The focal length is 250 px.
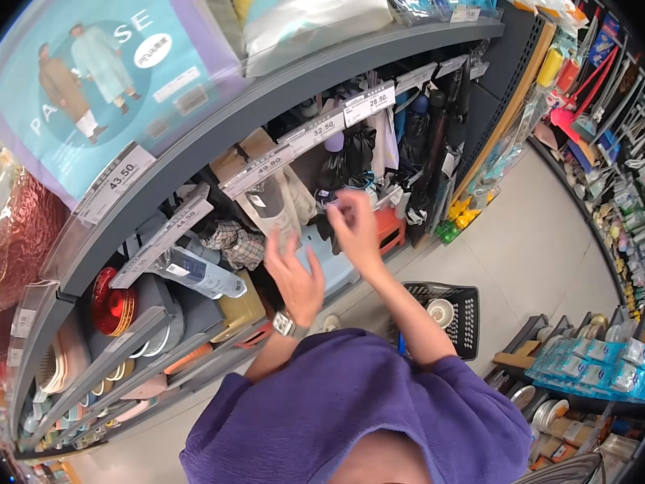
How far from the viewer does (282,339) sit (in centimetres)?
43.5

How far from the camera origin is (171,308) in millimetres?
429

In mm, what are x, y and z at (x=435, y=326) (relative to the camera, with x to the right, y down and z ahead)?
(205, 151, 396)

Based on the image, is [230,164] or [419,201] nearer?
[230,164]

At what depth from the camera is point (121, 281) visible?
264mm

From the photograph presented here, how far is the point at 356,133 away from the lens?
479mm

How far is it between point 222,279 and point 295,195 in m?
0.245

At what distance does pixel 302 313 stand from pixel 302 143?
28.6cm

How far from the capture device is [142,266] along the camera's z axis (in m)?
0.283

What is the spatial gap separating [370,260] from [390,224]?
0.726 meters

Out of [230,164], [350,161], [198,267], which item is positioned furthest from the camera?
[350,161]

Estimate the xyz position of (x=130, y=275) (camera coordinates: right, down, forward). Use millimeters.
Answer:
(-275, 45, 276)

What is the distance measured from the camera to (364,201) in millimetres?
435

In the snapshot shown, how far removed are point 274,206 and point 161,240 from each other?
219 millimetres

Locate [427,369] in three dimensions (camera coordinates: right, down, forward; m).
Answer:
(0.184, 0.219, 0.361)

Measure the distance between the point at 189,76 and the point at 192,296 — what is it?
62.5cm

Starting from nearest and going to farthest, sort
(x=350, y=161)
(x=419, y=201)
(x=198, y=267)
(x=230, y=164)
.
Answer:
(x=230, y=164), (x=198, y=267), (x=350, y=161), (x=419, y=201)

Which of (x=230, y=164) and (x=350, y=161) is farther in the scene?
(x=350, y=161)

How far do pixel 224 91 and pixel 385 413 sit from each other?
35.4 cm

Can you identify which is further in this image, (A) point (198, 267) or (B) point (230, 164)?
(A) point (198, 267)

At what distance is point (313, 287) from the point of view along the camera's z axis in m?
0.424

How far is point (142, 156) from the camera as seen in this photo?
0.173m

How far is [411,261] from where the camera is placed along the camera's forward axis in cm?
165.1
